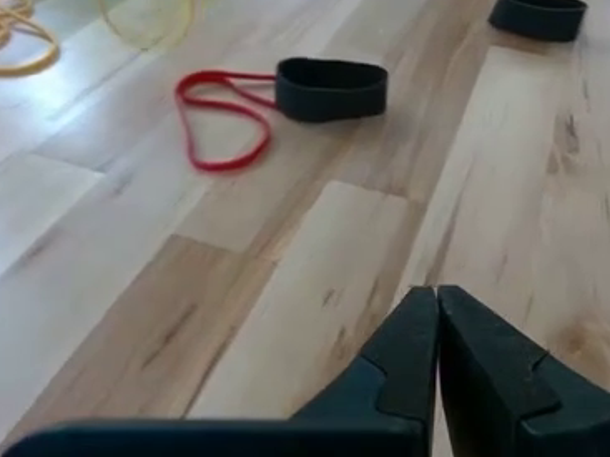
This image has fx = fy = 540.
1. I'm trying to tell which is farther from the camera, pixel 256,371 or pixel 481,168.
pixel 481,168
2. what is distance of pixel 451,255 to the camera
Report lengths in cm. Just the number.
19.8
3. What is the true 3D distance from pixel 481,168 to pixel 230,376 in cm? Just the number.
13.6
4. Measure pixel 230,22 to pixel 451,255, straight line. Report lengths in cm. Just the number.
21.1
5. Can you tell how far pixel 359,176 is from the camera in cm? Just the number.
23.0
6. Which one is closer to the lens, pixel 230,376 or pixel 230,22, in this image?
pixel 230,376
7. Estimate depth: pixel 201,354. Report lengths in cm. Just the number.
17.7
